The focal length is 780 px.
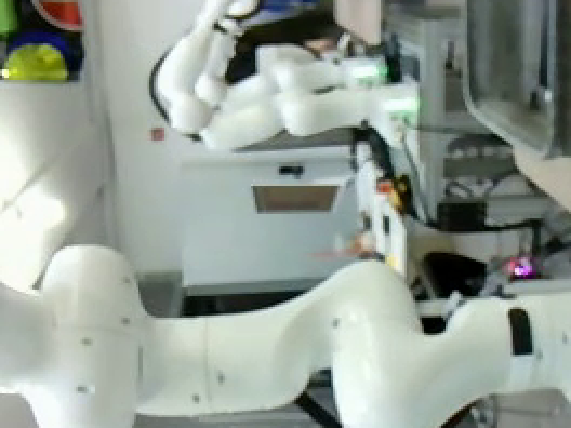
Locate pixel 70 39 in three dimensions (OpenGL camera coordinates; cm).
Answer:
(-10.7, 8.7, -37.8)

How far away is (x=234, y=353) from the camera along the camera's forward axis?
2.673ft

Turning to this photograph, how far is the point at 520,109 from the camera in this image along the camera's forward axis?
0.84 m

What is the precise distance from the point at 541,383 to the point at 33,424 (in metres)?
3.55

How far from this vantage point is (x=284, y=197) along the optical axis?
9.757ft

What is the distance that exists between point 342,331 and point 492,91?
323 millimetres

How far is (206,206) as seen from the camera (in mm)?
4836

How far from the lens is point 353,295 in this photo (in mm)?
863

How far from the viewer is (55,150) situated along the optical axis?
4794 millimetres

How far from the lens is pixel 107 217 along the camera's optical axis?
6131 mm

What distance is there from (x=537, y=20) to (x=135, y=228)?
5858 millimetres

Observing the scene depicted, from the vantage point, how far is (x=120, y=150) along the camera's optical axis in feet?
20.58

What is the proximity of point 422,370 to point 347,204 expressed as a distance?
7.966 ft

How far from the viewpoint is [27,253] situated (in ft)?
13.47

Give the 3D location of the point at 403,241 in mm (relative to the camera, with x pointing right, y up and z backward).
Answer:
(355, -80, -2373)

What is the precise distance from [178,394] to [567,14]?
0.53m

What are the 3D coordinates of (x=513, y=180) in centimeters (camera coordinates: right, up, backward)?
(66.1, 10.3, -223.4)

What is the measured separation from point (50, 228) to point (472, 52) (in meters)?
4.01
